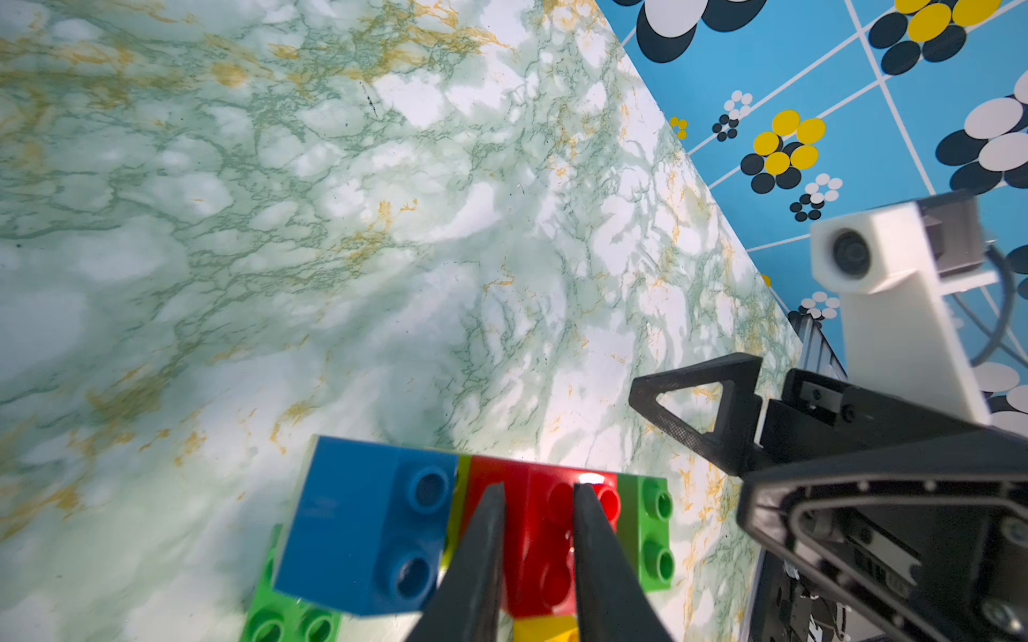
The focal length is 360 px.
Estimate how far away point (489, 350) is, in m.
0.240
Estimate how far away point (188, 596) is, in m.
0.143
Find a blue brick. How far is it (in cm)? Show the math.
Location: (365, 536)
Edges: (293, 515), (445, 541)
Span in pixels = √((445 − 293)² + (541 − 515)²) = 154 px
Real span ≈ 3.8 cm
Depth = focal length × real span / span in pixels = 360 × 3.8 / 154 = 8.9 cm
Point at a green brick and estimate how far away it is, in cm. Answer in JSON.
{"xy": [644, 529], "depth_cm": 11.9}
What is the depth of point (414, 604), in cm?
8.0
